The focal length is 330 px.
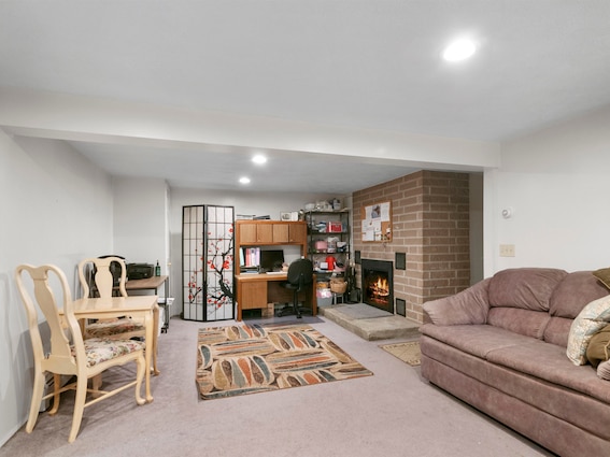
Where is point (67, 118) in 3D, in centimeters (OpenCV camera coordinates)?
(-160, -74, 224)

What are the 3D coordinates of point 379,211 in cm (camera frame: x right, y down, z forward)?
(124, -29, 550)

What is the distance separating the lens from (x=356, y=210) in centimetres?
629

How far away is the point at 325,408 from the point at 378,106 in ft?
7.62

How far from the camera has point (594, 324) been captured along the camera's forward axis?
6.48ft

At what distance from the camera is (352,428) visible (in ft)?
7.34

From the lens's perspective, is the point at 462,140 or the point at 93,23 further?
the point at 462,140

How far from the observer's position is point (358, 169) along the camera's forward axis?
4.40m

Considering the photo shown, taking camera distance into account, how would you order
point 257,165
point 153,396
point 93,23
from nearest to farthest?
point 93,23, point 153,396, point 257,165

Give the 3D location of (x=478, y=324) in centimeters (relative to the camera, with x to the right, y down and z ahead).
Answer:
(160, 88, 302)

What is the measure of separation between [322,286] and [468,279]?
2.52 metres

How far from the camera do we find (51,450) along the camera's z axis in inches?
80.3

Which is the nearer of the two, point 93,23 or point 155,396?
point 93,23

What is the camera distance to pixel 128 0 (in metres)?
1.35

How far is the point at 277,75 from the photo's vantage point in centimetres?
200

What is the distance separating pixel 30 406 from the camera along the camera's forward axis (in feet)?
7.70

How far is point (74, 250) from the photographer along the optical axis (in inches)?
131

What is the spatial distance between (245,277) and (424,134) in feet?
11.6

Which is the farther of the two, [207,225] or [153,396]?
[207,225]

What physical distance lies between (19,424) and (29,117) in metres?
2.07

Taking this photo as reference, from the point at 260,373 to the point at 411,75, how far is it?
2825 millimetres

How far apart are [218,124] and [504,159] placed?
2.89m

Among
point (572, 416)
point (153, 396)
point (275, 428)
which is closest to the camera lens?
point (572, 416)
